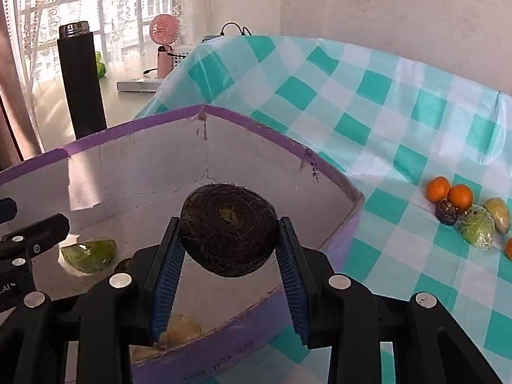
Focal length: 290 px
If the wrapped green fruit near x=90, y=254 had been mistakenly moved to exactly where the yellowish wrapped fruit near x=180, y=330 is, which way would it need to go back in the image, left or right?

left

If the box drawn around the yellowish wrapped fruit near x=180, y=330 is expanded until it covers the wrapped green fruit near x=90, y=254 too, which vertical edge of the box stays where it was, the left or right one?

right

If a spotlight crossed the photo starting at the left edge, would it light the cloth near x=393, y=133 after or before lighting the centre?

after

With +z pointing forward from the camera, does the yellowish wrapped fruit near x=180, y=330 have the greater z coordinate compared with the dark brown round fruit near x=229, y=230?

yes

